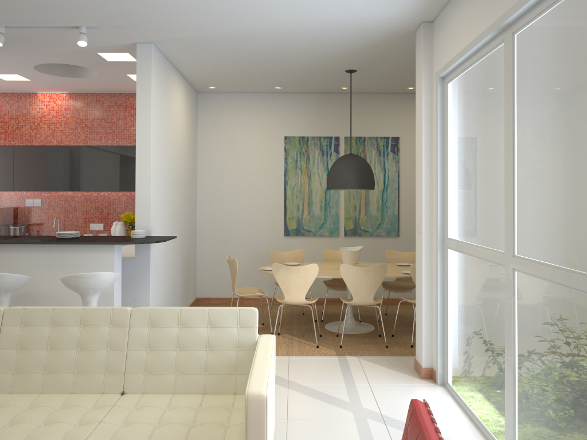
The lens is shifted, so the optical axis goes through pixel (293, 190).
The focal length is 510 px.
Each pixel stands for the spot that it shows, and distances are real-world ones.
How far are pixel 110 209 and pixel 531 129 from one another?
6.37 m

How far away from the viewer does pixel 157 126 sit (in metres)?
5.41

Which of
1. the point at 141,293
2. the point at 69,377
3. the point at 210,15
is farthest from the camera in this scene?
the point at 141,293

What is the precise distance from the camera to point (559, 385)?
2497 mm

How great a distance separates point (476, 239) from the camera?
3.63 meters

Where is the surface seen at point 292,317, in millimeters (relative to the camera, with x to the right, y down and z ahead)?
(-12, 1714, 6811)

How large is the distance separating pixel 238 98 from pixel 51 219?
3.37 meters

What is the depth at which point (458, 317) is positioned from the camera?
13.2 feet

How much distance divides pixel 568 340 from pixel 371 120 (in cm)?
556

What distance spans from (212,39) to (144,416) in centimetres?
362

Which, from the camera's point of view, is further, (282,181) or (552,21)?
(282,181)

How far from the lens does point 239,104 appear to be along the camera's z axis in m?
7.68

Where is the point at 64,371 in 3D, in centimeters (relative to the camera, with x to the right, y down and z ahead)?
(-136, 108, 302)

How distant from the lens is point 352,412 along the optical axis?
3795mm

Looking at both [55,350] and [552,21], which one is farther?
[55,350]

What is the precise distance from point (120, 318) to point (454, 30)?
10.5ft

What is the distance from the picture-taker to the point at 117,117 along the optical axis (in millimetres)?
7680

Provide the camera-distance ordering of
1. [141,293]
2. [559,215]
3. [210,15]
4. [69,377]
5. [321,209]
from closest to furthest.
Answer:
[559,215], [69,377], [210,15], [141,293], [321,209]

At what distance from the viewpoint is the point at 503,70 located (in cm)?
318

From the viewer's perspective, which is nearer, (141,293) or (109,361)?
(109,361)

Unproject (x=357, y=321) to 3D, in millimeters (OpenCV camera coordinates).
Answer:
(843, 1714, 6632)

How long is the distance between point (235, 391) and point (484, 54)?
272 cm

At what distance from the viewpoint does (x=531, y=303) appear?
279 cm
